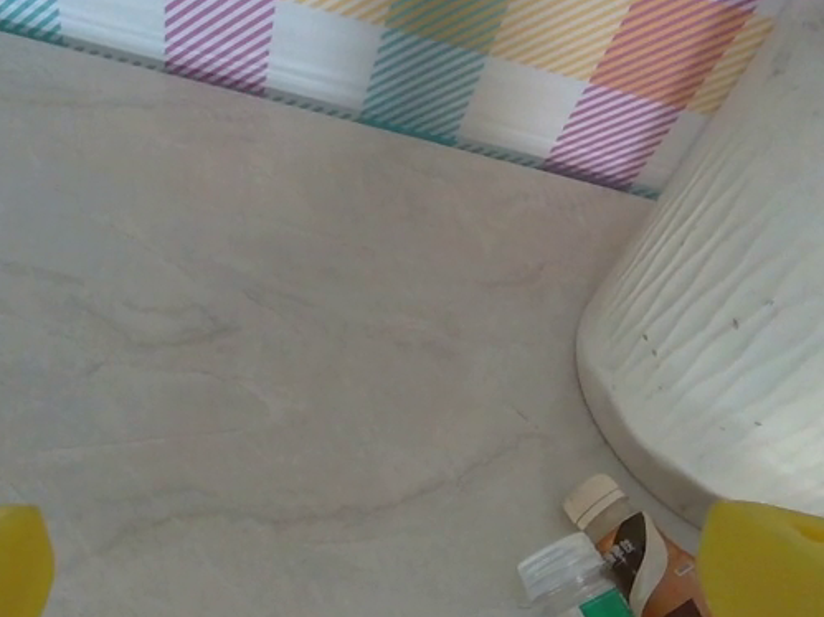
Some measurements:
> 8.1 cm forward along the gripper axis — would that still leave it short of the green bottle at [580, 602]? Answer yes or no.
yes
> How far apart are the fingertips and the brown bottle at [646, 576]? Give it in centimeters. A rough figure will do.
about 29 cm
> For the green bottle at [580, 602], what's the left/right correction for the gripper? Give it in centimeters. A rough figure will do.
10 cm to the right
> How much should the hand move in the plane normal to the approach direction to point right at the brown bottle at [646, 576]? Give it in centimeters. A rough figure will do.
14 cm to the right, 20 cm down
